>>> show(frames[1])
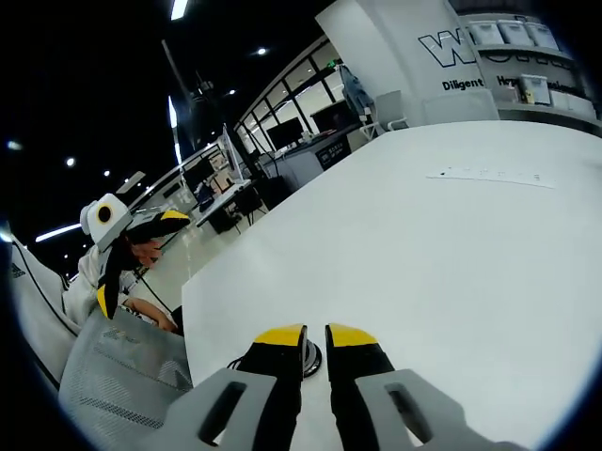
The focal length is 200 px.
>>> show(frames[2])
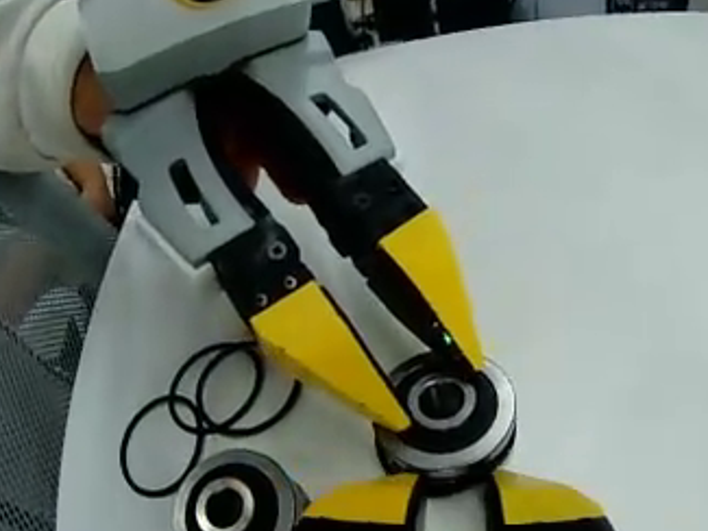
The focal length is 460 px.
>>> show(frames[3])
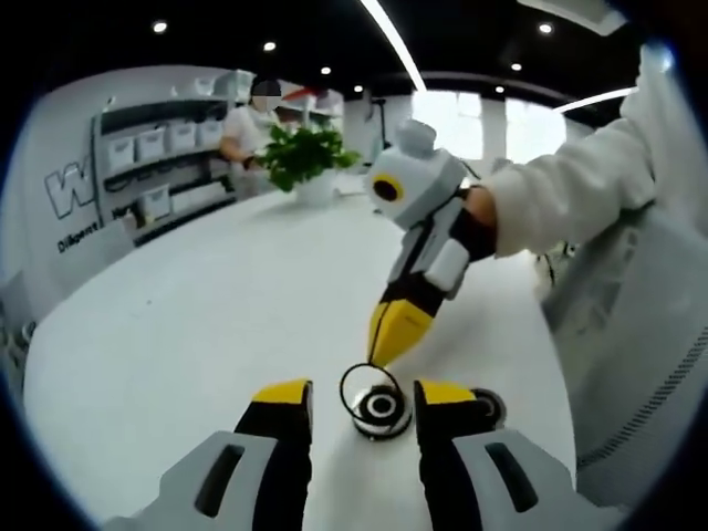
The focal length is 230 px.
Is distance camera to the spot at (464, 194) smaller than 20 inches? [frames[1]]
Yes.
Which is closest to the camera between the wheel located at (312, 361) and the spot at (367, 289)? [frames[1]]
The wheel located at (312, 361).
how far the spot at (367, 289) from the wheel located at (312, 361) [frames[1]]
4.1 inches.
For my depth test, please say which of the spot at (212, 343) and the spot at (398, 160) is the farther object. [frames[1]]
The spot at (398, 160).
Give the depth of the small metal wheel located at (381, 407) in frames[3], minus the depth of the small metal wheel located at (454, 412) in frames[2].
1.0 inches.
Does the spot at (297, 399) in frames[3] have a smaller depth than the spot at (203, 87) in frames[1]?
Yes.
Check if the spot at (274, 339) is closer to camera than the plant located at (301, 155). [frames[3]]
Yes.
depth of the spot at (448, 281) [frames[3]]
5.7 inches.
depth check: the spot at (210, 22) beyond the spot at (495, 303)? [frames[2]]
No.
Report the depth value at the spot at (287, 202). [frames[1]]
25.3 inches.
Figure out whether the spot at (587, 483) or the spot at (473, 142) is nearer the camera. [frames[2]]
The spot at (587, 483).
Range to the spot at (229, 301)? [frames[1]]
12.9 inches.
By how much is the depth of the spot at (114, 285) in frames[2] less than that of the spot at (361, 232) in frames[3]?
10.3 inches.
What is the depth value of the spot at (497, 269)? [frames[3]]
13.2 inches.
